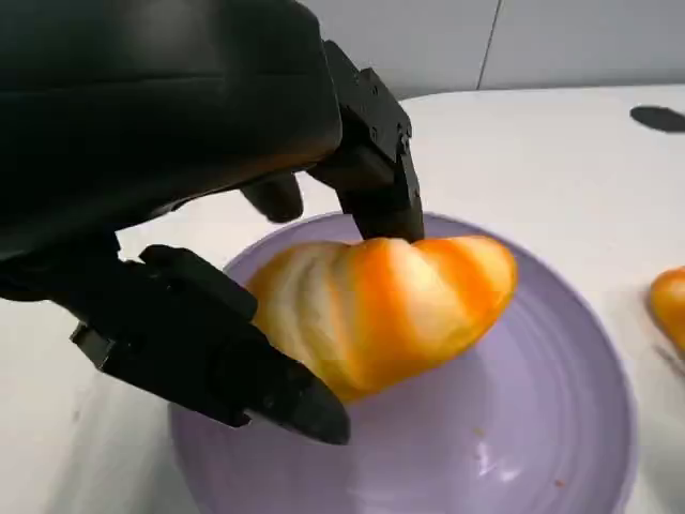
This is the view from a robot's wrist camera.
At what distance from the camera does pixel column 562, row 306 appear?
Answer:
20.4cm
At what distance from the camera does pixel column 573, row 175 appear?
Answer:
31.7cm
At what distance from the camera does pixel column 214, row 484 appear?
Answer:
15.6cm
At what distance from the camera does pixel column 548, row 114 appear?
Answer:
38.3cm
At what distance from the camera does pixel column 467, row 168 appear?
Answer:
32.4cm
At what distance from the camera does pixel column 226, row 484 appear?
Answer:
15.9cm
